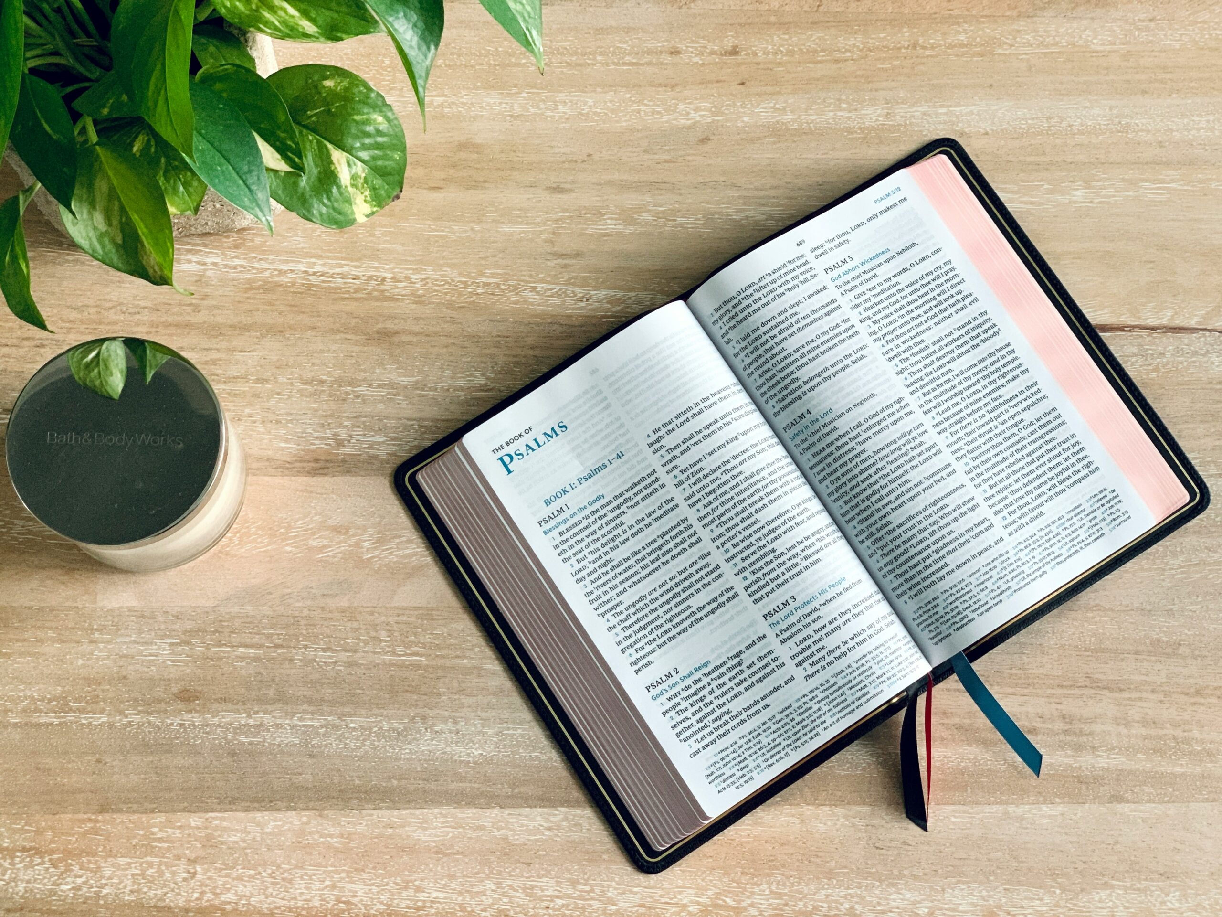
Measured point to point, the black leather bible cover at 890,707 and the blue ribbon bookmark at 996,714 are 0.053 metres apart.
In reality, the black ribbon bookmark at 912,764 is 0.010 metres wide.
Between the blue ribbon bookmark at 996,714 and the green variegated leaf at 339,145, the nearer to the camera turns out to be the green variegated leaf.
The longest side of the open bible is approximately 0.330 metres.
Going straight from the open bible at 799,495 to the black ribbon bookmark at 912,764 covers 0.144 metres.
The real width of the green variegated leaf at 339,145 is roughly 0.067 metres.
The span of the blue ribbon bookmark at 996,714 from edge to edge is 0.009 metres.
